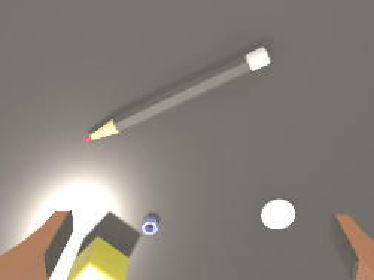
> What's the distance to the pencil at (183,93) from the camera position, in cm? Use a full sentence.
Looking through the camera, the pencil at (183,93) is about 23.3 cm away.
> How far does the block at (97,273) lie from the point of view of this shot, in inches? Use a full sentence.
The block at (97,273) has a depth from the camera of 10.3 in.
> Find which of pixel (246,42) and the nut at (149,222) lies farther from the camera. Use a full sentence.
When pixel (246,42) and the nut at (149,222) are compared by camera distance, the farther is the nut at (149,222).
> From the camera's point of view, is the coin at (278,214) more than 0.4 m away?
no
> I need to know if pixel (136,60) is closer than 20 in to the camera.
yes
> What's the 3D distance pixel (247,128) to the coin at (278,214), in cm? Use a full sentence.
The segment joining pixel (247,128) and the coin at (278,214) has a length of 6.4 cm.
